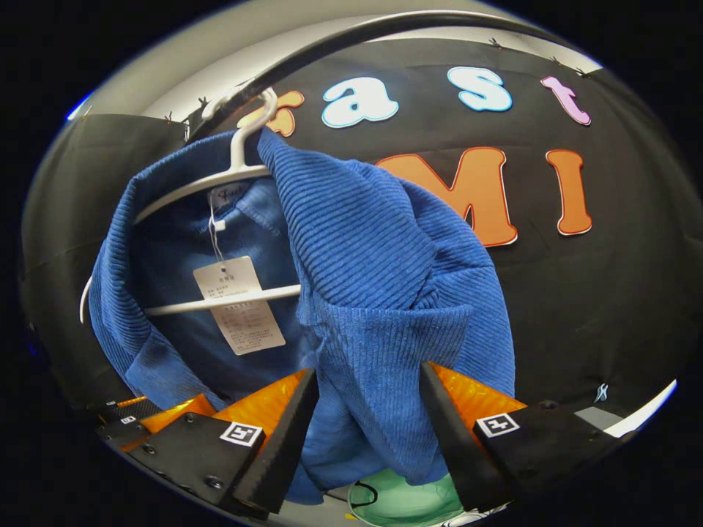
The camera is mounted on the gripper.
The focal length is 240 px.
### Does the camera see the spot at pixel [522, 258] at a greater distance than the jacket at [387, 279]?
yes

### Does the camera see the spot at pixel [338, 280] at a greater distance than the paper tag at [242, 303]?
no

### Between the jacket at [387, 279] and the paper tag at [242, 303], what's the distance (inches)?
approximately 4.3 in

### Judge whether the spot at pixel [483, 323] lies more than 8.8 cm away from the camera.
yes

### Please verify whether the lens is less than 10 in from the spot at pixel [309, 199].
yes

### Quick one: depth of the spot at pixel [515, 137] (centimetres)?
approximately 49.3 cm

